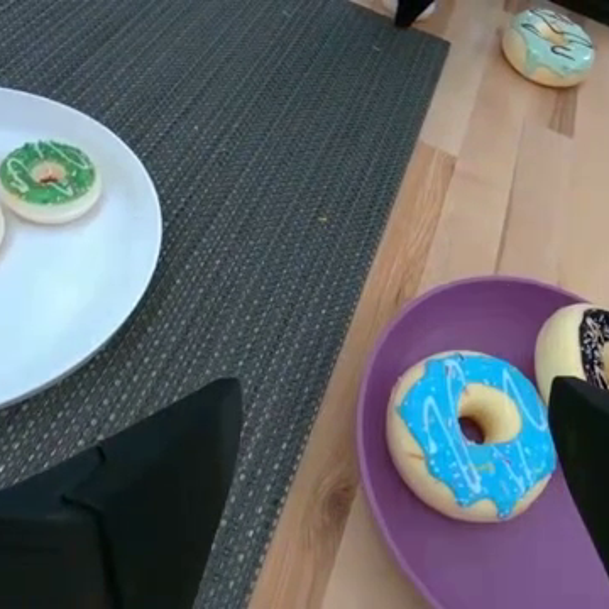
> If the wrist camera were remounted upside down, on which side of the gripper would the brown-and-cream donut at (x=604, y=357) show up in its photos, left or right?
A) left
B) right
A)
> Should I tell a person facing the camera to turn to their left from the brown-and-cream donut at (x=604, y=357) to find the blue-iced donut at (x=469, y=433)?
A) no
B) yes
A)
